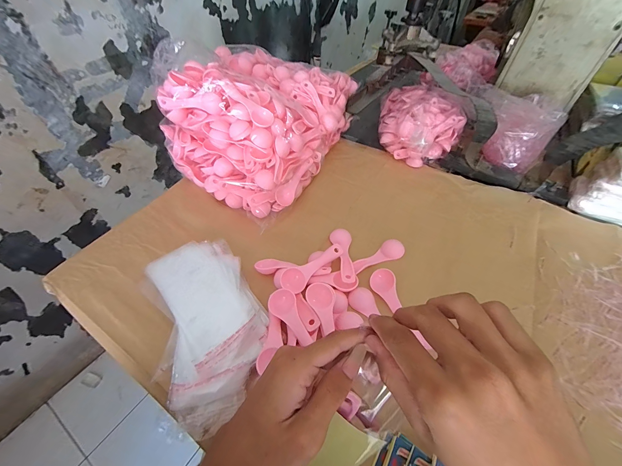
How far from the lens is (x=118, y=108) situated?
84.4 centimetres

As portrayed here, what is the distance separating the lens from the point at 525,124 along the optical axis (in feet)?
1.78

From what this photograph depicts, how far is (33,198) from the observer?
2.513ft

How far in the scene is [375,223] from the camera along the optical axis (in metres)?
0.48

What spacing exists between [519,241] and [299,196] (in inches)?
15.25

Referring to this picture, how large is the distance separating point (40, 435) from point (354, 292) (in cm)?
140.0

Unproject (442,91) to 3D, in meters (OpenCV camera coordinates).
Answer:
(0.326, -0.353, 0.671)

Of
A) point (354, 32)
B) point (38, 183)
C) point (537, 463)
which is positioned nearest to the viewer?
point (537, 463)

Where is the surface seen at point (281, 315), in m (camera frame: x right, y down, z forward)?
(-0.037, 0.104, 0.343)

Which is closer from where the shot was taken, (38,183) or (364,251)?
(364,251)

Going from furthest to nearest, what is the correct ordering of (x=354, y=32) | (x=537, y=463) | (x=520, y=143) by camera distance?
(x=354, y=32), (x=520, y=143), (x=537, y=463)

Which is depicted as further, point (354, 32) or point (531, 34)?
point (354, 32)

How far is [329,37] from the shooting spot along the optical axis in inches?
61.71

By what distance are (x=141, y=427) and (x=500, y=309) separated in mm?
1334

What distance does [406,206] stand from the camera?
50.8 centimetres

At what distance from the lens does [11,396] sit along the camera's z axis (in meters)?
0.97

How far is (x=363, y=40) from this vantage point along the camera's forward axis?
1878mm

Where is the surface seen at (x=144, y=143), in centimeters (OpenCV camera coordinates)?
(-58.0, -31.5, 94.2)

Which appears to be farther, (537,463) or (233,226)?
(233,226)

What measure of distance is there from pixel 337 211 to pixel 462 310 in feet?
1.14

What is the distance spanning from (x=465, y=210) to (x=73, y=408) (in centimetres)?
152.0

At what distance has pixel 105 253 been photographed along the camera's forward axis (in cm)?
43.6

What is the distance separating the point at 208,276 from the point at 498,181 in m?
0.59
